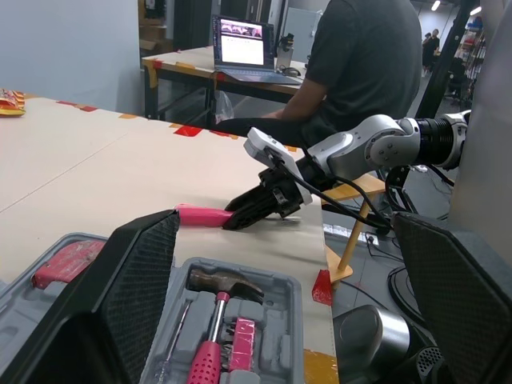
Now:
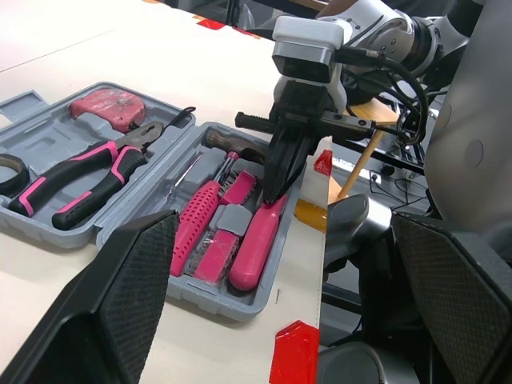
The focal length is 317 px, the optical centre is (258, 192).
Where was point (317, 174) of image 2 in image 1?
[317, 304]
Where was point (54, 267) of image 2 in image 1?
out of view
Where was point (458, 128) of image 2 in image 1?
hidden
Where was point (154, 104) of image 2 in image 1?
hidden
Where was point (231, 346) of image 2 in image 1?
out of view
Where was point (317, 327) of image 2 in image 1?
out of view
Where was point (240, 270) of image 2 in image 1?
out of view
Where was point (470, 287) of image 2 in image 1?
on the gripper
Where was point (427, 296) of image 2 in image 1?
on the gripper
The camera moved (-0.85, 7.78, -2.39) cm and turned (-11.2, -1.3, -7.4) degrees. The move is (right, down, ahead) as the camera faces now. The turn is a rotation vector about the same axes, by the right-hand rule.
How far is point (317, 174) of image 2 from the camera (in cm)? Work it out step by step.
Match in image 1: (317, 304)
Lens distortion: small
Without the rotation = (317, 304) rotated by (11.2, 1.3, 7.4) degrees = (311, 245)
Disparity in y = 245 - 174 = 71 px
Pixels from centre = 245 - 192 = 53 px
Depth = (focal length * move down - pixels from centre * move ahead) / disparity = (317 * 7.78 - 53 * (-2.39)) / 71 = (2466.26 - (-126.67)) / 71 = 2592.93 / 71 = 36.5 cm
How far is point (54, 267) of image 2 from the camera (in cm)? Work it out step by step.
Match in image 1: out of view, so can't triangulate
Depth ≈ 19.7 cm
